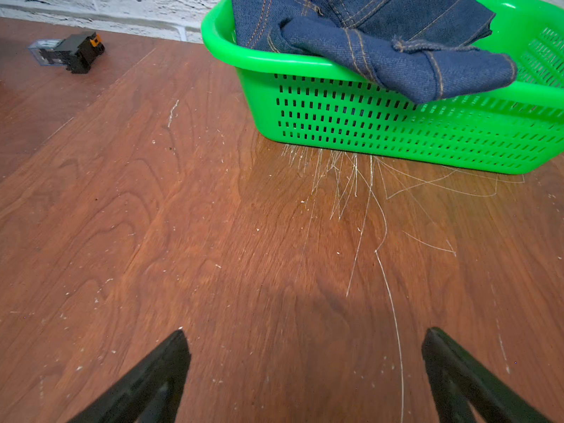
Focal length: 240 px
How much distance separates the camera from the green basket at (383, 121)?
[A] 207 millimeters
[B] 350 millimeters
A
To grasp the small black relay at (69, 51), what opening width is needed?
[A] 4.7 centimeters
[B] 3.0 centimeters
A
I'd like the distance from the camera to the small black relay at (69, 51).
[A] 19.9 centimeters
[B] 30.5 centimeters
B
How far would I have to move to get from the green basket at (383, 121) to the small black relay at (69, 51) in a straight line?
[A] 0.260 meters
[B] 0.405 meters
B
